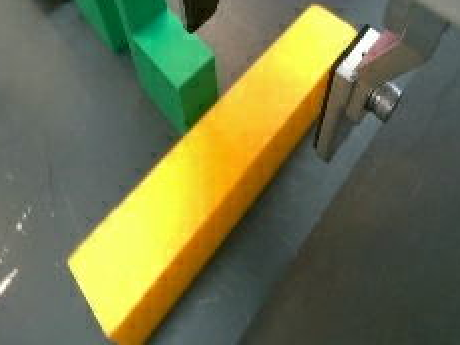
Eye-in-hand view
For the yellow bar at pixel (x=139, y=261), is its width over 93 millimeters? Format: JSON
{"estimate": false}
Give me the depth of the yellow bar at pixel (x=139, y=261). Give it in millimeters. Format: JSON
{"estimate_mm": 148}
